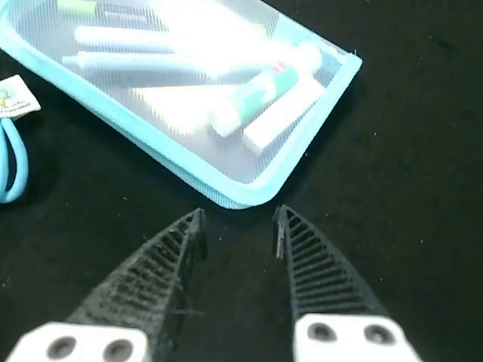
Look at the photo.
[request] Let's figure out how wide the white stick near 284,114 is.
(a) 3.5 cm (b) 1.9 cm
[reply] b
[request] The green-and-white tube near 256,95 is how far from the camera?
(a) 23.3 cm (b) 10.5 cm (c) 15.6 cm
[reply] a
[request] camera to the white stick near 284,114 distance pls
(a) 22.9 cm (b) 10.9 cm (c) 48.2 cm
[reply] a
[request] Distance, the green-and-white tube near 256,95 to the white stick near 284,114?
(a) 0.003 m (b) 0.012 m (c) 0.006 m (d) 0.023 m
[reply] d
